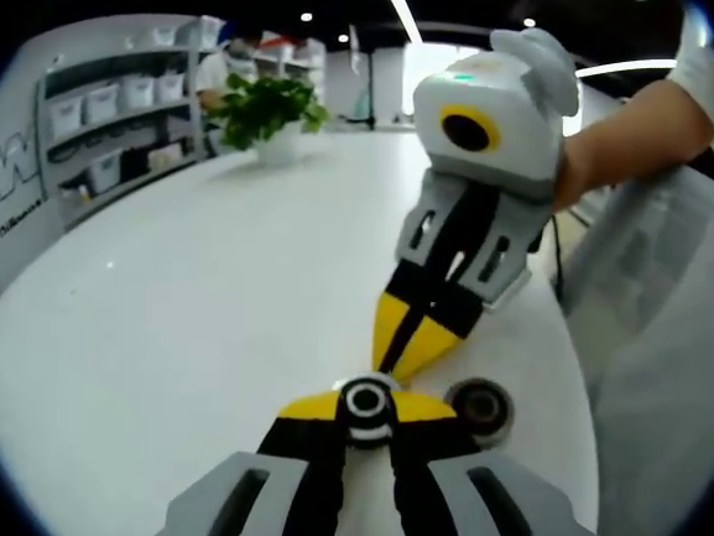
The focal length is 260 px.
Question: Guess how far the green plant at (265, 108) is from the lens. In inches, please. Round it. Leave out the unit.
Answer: 22

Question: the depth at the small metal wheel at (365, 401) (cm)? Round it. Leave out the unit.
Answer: 12

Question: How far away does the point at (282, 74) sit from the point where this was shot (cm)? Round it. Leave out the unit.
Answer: 268

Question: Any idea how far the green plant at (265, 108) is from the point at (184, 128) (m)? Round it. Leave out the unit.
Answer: 2.48

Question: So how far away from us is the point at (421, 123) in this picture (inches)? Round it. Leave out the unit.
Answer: 4

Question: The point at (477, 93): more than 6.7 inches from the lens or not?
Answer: nope

